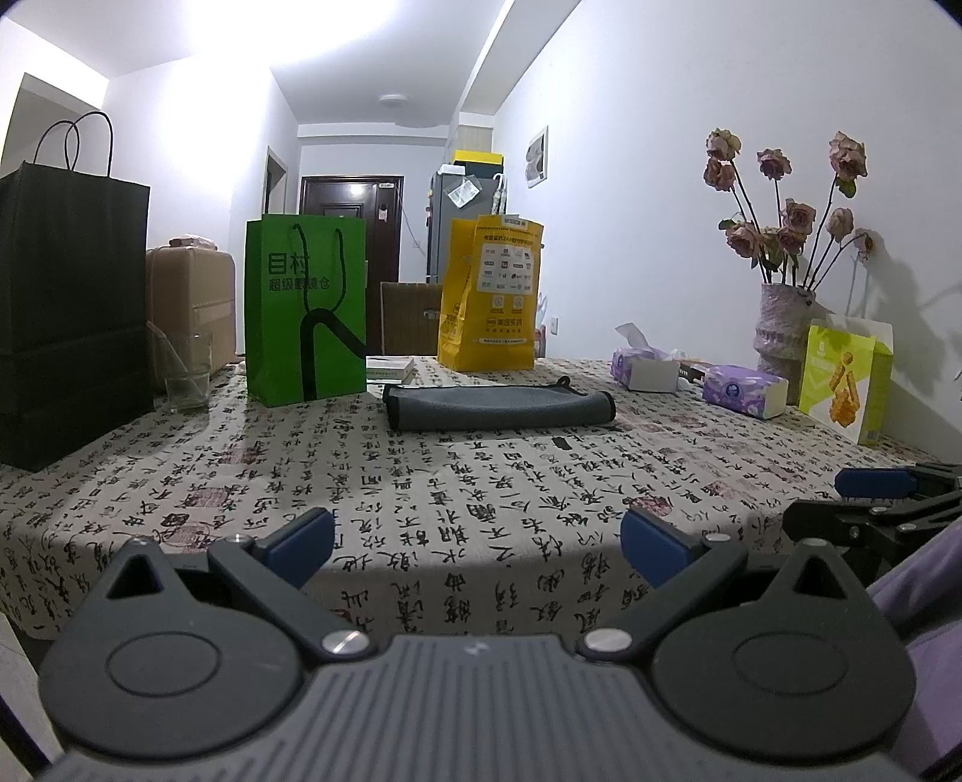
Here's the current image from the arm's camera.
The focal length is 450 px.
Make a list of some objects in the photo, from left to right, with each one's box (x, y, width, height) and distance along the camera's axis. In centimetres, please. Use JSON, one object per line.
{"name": "brown cardboard box", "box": [146, 247, 90, 142], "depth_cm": 56.4}
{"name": "clear glass cup", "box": [155, 332, 57, 81], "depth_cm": 53.7}
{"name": "green paper bag", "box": [245, 215, 121, 192], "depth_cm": 58.2}
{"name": "brown chair", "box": [381, 282, 62, 74], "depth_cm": 157.1}
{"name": "gray rolled mat", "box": [383, 377, 233, 54], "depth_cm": 56.5}
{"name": "gray refrigerator", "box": [426, 174, 71, 110], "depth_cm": 324.9}
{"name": "yellow bag", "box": [438, 215, 106, 157], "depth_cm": 83.3}
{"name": "purple tissue pack", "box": [702, 365, 86, 55], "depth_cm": 64.5}
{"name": "dried pink rose", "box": [703, 158, 32, 33], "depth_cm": 71.6}
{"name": "dried pink rose", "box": [706, 129, 36, 33], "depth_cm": 69.4}
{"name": "dried pink rose", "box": [726, 222, 36, 37], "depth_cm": 65.4}
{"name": "flower vase", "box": [753, 283, 61, 122], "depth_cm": 73.8}
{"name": "dried pink rose", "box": [758, 149, 34, 31], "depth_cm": 56.3}
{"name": "dried pink rose", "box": [777, 227, 30, 29], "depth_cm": 63.8}
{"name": "dried pink rose", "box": [782, 199, 34, 37], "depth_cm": 60.5}
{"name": "green paper bag", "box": [799, 315, 94, 130], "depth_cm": 54.9}
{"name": "dried pink rose", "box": [826, 208, 28, 36], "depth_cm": 59.8}

